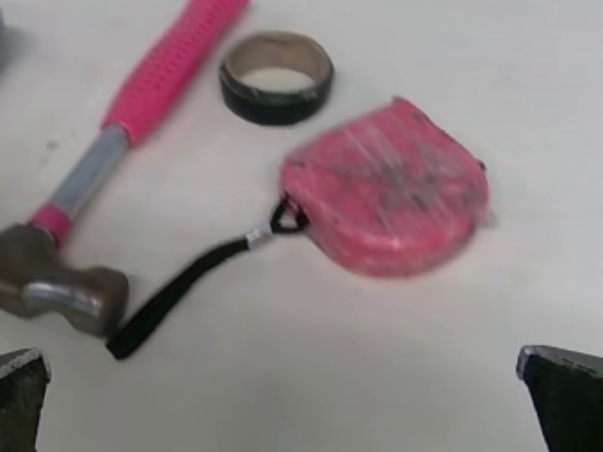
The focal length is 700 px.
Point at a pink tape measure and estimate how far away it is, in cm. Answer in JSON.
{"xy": [385, 191], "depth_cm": 21.9}
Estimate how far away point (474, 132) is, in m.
0.259
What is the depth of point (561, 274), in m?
0.215
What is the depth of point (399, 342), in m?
0.201
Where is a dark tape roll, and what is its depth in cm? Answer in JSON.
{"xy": [294, 52], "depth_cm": 27.6}
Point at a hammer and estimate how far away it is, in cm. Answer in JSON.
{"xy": [13, 267], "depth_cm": 20.8}
